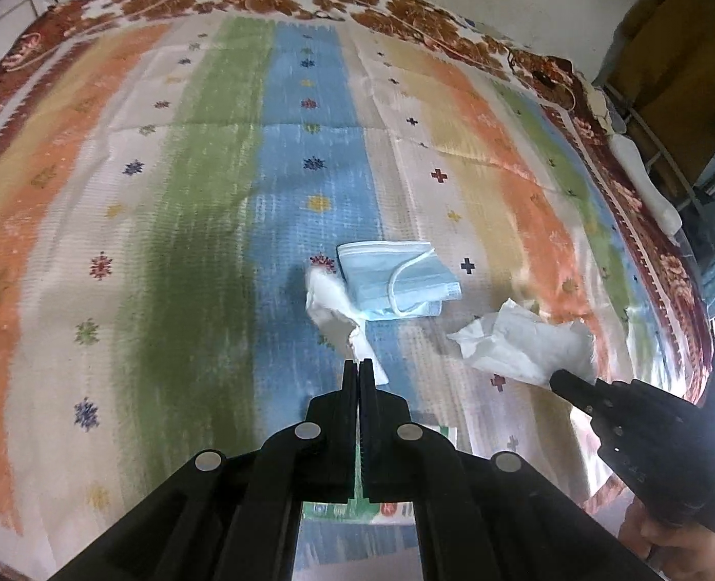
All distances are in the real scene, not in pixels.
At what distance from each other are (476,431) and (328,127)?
346 mm

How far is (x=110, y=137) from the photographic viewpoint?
9.53 inches

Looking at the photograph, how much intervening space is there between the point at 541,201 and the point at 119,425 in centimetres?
56.3

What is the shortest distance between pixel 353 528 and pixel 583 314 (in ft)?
1.230

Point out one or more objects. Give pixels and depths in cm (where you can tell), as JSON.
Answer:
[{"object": "folded blue face mask", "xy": [396, 284], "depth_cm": 24.5}, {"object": "white tissue", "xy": [334, 310]}, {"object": "striped bedspread", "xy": [188, 243], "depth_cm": 22.4}]

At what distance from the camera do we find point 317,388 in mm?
210

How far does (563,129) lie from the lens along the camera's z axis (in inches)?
25.85

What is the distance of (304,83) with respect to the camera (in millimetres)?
360

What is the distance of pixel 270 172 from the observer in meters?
0.281

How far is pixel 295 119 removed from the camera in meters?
0.322

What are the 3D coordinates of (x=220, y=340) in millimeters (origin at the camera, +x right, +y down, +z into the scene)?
(-94, 34, 202)

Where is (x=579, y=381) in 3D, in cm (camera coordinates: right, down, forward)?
(14.9, 6.0, 16.6)

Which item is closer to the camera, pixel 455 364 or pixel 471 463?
pixel 471 463

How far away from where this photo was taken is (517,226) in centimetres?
35.9

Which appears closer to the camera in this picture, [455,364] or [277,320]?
[277,320]

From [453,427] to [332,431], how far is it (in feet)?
0.568

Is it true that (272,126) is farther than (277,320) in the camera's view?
Yes

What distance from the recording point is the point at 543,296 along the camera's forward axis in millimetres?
322
